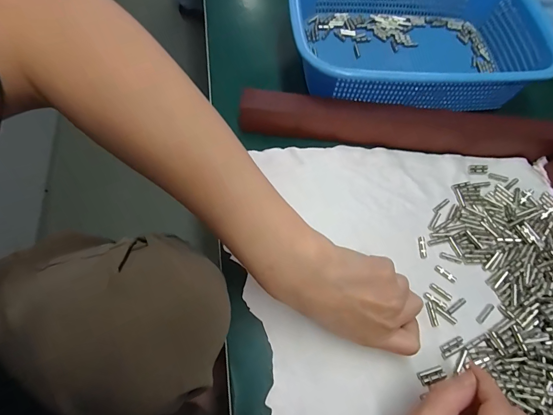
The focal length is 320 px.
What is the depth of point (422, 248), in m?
0.30
